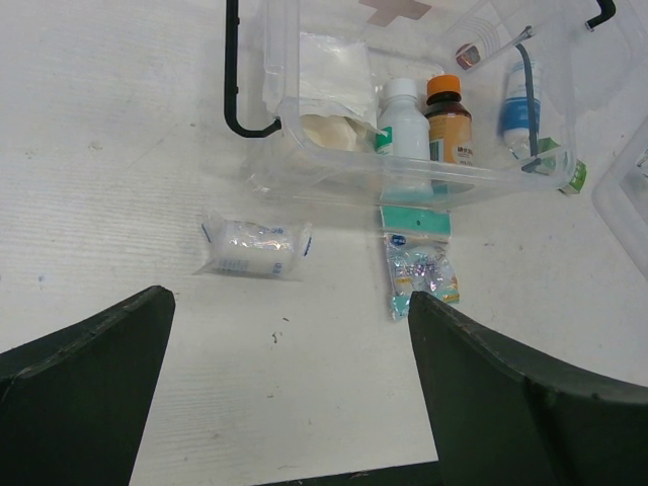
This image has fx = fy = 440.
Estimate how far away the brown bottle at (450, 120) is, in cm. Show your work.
Physical size ≈ 3.5 cm
Edges: (429, 121), (471, 120)
Apparent size = √((471 − 429)² + (121 − 120)²) = 42 px
Depth = focal length × physical size / apparent size = 440 × 3.5 / 42 = 36.7 cm
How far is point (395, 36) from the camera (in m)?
0.411
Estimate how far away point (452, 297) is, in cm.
38.1
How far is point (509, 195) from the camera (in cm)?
44.2
